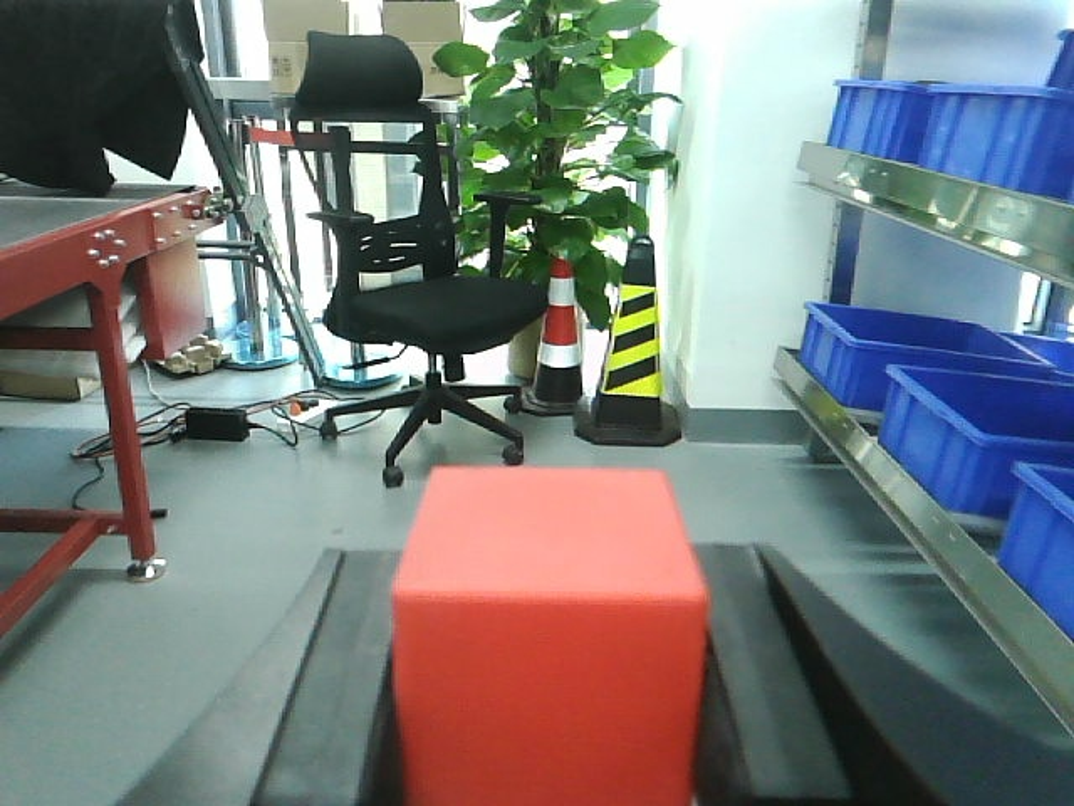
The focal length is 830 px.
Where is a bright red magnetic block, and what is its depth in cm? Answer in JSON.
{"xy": [549, 596], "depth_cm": 7.9}
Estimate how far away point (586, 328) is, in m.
3.018
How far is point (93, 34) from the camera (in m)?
1.746
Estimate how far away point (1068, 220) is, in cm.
110.6
